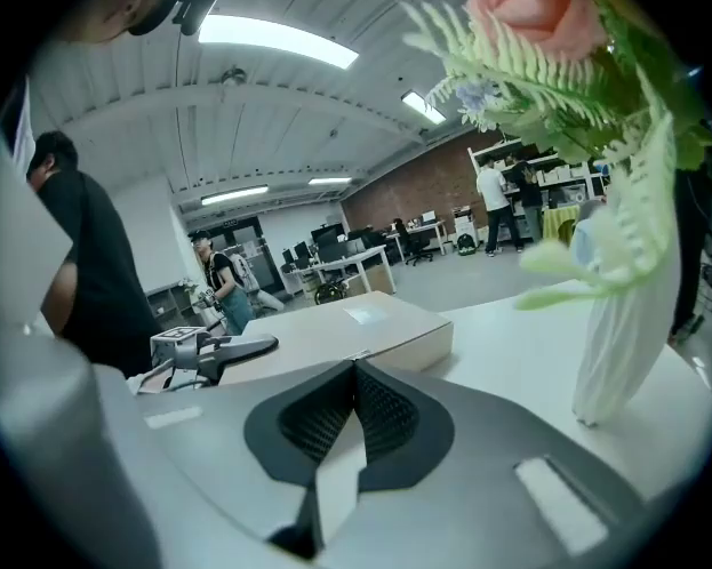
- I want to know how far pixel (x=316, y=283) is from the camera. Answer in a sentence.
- The depth is 3.84m.
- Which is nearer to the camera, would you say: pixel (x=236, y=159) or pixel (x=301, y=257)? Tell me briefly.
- Pixel (x=236, y=159), I think.
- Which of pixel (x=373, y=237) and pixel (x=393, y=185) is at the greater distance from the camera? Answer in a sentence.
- It's pixel (x=393, y=185).
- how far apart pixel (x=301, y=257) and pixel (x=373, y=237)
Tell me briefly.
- Approximately 1.55m.
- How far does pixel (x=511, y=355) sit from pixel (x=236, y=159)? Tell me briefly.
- 3.36m
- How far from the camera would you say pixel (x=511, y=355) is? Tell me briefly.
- Roughly 0.18m from the viewpoint.
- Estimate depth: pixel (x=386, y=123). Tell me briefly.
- Somewhere near 2.23m.
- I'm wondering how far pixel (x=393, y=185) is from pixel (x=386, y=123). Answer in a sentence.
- My estimate is 1.99m.
